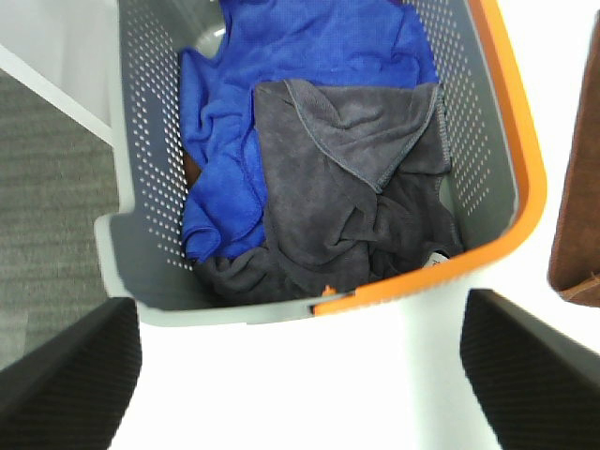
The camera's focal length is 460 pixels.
> In this picture, how far from the camera is point <490, 286> in centimetres?
42.3
> In this picture, how far from the camera is point <408, 426> in centimetres?
40.3
> In this picture, how far from the camera is point <291, 79> in centimetres?
44.1
> In this picture, how far from the camera is point <530, 62> in centimetres?
47.4
